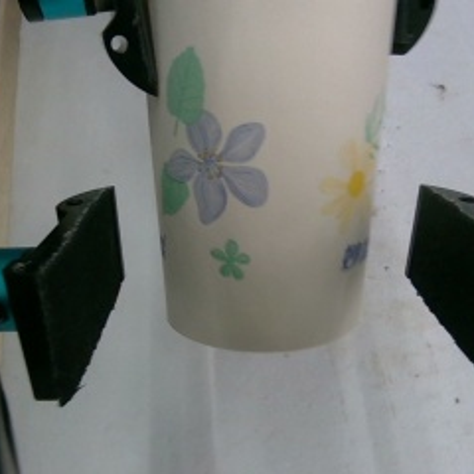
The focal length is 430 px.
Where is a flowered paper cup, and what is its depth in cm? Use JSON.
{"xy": [267, 107], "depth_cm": 8.1}
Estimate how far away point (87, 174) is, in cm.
21.5
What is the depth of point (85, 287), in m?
0.08
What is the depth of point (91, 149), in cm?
22.2
